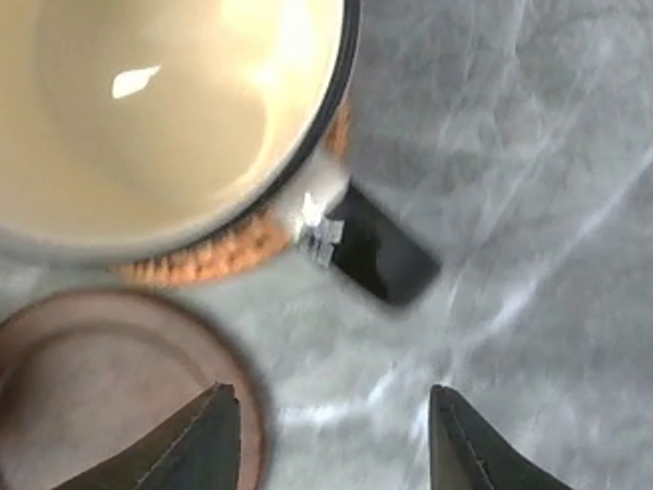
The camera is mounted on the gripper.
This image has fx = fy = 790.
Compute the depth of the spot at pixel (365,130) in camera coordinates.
22.1 cm
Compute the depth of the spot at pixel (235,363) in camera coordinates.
22.1 cm
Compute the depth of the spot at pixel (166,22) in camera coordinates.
20.5 cm
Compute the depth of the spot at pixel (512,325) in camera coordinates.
22.5 cm
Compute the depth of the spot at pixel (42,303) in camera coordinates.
22.1 cm
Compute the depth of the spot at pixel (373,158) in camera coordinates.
22.2 cm
